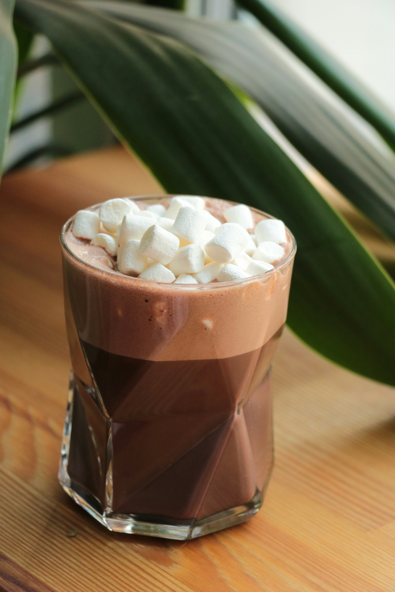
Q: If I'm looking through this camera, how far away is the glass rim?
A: Approx. 0.33 m
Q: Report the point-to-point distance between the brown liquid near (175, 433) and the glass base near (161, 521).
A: Approx. 0.04 m
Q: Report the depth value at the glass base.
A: Approx. 0.37 m
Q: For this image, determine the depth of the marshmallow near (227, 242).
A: Approx. 0.34 m
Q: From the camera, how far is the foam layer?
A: Approx. 0.33 m
